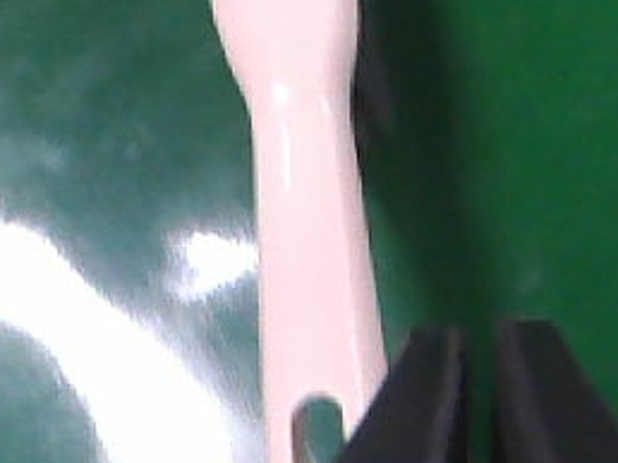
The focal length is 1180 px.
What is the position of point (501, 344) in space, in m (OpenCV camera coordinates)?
(0.021, 0.013, 0.132)

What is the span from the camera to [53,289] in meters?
0.344

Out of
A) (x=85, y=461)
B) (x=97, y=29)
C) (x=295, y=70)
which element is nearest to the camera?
(x=295, y=70)

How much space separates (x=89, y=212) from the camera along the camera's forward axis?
1.145 ft

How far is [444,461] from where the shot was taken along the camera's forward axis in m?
0.109

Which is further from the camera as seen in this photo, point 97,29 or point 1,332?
point 97,29

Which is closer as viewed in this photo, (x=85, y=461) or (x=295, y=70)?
(x=295, y=70)

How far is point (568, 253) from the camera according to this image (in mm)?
313

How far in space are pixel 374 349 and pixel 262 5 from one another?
0.312 feet

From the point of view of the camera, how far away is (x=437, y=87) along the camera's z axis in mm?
337

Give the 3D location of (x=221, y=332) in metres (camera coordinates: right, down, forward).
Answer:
(-0.023, 0.027, 0.329)

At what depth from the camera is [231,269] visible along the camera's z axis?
334mm

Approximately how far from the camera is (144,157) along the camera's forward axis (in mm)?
350

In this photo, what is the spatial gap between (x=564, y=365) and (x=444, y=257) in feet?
0.692

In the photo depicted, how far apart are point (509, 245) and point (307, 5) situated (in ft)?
0.280

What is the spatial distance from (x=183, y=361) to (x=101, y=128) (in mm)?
75

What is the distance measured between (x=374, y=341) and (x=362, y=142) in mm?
104

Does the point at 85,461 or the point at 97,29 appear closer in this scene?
the point at 85,461

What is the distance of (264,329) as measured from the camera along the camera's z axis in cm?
25.1

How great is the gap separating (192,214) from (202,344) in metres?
0.037

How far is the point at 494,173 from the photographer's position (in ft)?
1.064

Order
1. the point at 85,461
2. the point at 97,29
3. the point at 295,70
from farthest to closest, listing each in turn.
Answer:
1. the point at 97,29
2. the point at 85,461
3. the point at 295,70

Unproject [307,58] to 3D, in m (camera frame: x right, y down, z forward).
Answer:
(0.000, -0.040, 0.277)
